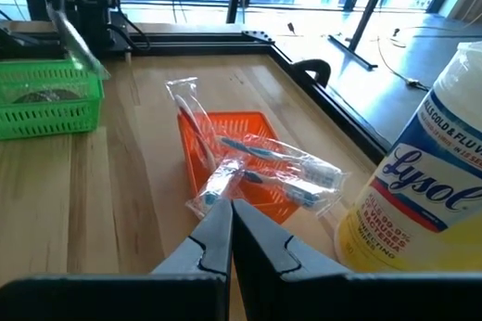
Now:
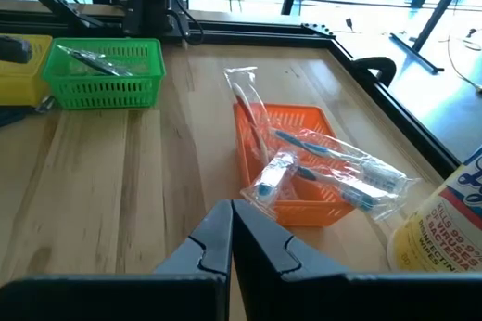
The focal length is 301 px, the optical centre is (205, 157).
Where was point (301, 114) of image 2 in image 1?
[245, 120]
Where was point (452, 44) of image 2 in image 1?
[382, 43]
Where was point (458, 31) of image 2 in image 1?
[385, 31]
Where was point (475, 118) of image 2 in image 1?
[408, 107]
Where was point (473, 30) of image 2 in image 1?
[397, 29]
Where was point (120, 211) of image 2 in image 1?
[68, 236]
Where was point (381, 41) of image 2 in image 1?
[320, 42]
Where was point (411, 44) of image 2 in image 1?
[347, 44]
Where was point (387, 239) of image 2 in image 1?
[334, 232]
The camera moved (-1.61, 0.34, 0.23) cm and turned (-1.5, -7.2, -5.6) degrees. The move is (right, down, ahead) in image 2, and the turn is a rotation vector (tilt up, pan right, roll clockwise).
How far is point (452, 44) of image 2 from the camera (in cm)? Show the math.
Match in image 1: (382, 43)
Lens distortion: small
With the camera's turn undone = (382, 43) rotated by (1.5, 7.2, 5.6) degrees = (452, 45)
Shift in y = 45 - 44 = 1 px, too small to triangulate
Depth ~ 307.8 cm
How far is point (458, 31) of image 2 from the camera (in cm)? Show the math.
Match in image 1: (385, 31)
Lens distortion: small
With the camera's turn undone = (385, 31) rotated by (1.5, 7.2, 5.6) degrees = (457, 31)
Shift in x = 457 - 458 = -1 px, too small to triangulate
Depth ~ 330.3 cm
